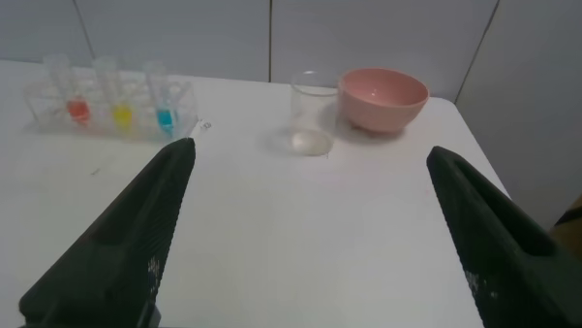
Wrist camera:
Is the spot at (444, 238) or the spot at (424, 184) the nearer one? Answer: The spot at (444, 238) is in front.
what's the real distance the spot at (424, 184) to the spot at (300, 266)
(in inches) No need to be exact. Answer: roughly 9 inches
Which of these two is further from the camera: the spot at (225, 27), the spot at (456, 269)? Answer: The spot at (225, 27) is the more distant one.
